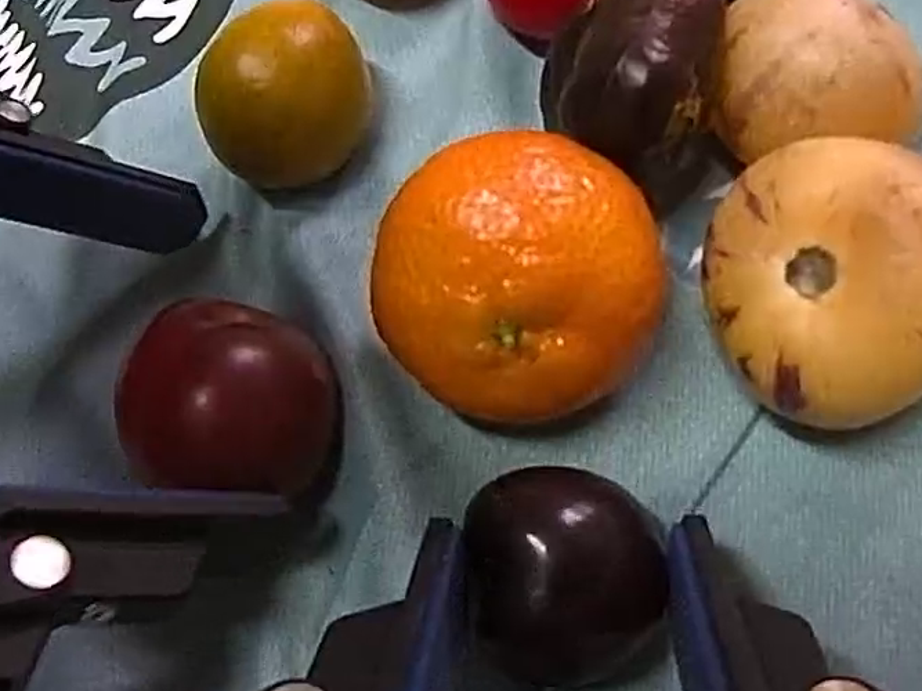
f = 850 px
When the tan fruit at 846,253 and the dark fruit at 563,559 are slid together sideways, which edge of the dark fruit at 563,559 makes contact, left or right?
Right
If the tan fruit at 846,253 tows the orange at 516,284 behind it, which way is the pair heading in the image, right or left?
Right
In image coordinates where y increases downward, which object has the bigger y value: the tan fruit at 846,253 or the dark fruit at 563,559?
The dark fruit
